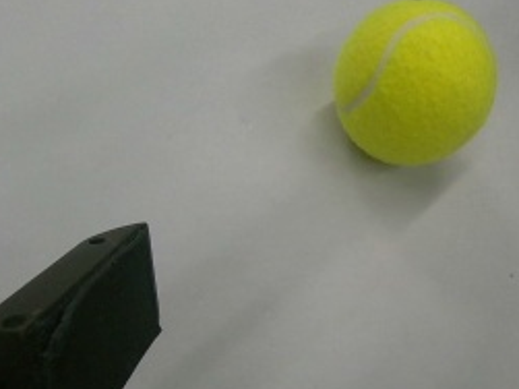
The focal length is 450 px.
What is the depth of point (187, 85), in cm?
19.9
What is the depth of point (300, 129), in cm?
20.7
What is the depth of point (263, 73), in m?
0.21
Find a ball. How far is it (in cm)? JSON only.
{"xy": [414, 79], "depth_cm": 16.0}
